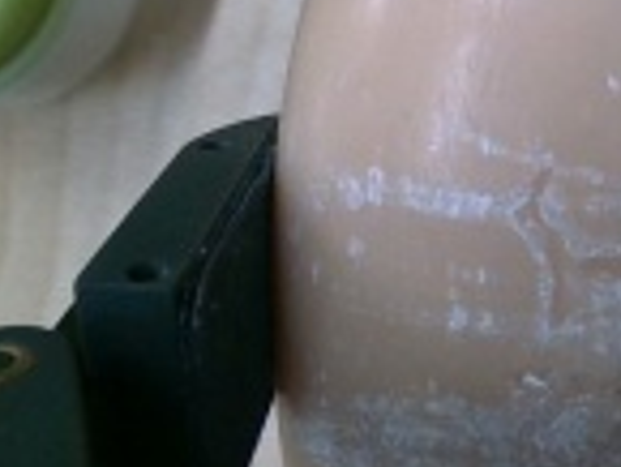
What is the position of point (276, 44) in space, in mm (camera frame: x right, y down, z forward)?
(-5, -29, 143)

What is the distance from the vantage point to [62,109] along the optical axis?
0.155 m

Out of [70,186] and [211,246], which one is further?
[70,186]

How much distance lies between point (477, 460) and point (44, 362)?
0.112ft

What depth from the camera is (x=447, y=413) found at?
0.246ft

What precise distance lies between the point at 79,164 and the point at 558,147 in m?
0.103

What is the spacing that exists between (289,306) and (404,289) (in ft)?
0.042

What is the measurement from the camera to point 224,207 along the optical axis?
8.0cm

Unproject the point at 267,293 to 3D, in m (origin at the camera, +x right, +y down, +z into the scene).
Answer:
(-0.003, 0.005, 0.086)

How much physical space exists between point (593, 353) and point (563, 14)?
0.026 metres

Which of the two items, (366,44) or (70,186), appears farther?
(70,186)

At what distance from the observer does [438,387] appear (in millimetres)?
75

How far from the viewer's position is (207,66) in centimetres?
14.7

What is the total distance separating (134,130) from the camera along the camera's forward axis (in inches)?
5.97

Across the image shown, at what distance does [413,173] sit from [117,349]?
0.083ft

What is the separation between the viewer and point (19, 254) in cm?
16.1

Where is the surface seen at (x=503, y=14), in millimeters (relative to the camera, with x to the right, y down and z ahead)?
(15, -17, 70)

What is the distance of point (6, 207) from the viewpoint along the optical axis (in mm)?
160

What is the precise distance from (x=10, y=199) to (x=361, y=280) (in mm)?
99

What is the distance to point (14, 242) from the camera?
0.161 meters
